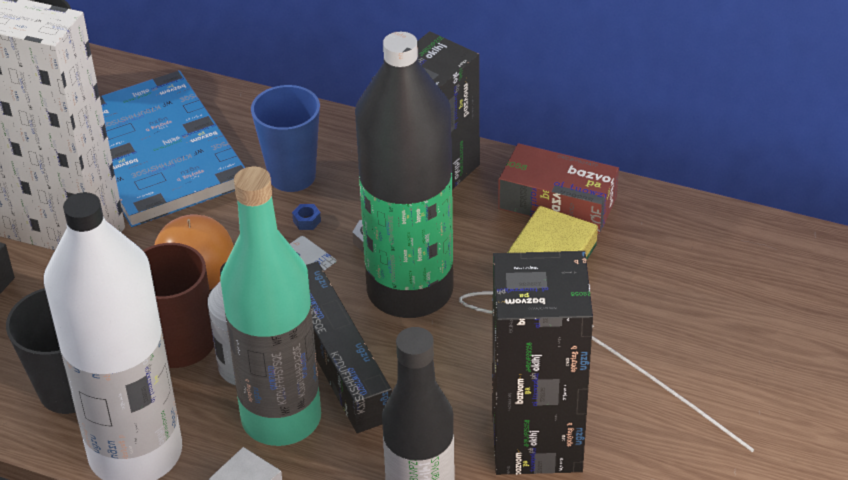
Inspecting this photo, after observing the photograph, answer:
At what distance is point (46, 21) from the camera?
1.639 meters

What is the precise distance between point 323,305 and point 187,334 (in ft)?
0.436

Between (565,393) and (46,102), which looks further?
(46,102)

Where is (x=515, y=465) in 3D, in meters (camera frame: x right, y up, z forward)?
(0.083, -0.204, 1.592)

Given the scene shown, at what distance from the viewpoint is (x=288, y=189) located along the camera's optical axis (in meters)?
1.877

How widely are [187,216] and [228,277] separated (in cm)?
26.1

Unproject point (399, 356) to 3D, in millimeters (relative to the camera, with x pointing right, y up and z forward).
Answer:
(-20, -94, 1411)

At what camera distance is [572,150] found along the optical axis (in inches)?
85.08

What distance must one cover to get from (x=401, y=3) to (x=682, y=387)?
66.5cm

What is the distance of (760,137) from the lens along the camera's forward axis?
6.682 feet

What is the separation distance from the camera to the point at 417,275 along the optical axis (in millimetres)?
1703

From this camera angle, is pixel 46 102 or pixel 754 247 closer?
pixel 46 102

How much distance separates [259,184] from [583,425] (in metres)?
0.364

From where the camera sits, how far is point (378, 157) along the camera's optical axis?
5.260ft

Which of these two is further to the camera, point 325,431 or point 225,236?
point 225,236

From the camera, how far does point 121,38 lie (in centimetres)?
233.0

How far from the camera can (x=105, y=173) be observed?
1772 mm

